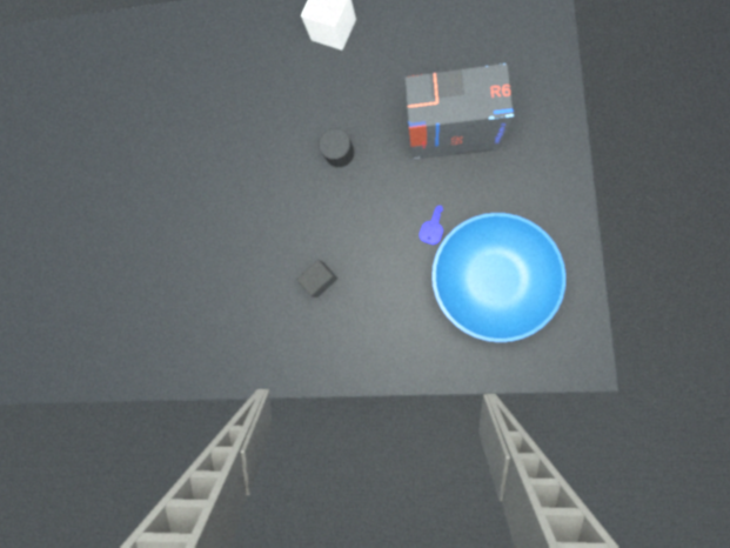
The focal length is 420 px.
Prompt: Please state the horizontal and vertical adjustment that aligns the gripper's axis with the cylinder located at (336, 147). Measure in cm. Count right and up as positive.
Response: -5.1, 5.4

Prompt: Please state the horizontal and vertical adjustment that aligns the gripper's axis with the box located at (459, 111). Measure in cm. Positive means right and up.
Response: 8.0, 9.5

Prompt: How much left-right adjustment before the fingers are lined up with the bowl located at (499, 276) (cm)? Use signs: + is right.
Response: 13.7

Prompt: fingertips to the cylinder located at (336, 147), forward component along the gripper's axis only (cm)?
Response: 39.6

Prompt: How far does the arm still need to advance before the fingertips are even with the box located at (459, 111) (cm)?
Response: 33.6

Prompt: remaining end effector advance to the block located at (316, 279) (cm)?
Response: 32.6

